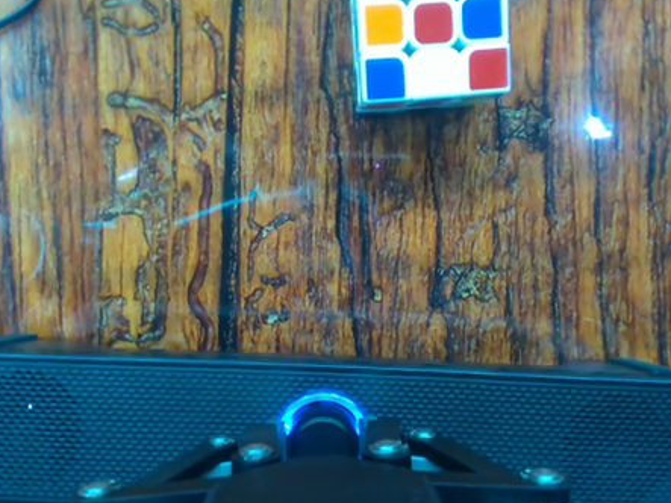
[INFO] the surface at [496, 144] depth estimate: 0.312 metres
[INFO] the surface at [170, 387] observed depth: 0.265 metres
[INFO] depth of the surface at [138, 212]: 0.314 metres
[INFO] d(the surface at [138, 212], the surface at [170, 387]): 0.090 metres
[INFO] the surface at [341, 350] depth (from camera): 0.322 metres
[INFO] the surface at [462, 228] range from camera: 0.317 metres
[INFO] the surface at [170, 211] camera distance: 0.314 metres
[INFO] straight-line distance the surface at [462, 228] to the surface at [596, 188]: 0.063 metres
